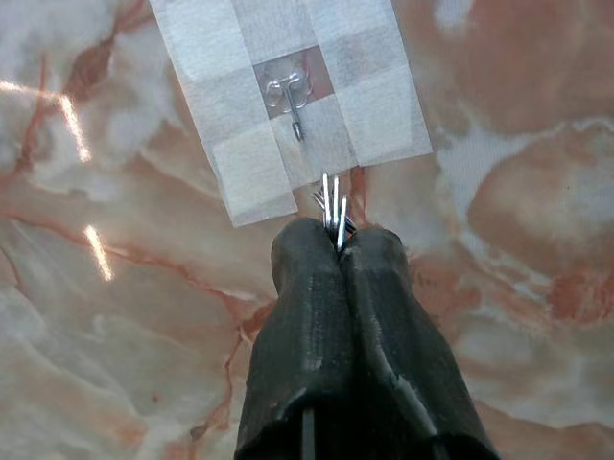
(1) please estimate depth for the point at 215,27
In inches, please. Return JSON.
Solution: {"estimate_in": 6.7}
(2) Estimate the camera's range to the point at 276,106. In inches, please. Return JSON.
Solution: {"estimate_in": 7.1}
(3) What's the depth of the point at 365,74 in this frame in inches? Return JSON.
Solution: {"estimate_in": 6.9}
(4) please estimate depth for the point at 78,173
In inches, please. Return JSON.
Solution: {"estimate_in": 7.6}
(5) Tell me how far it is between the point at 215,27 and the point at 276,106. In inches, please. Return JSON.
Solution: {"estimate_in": 1.7}
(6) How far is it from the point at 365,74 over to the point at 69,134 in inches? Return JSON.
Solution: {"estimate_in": 5.8}
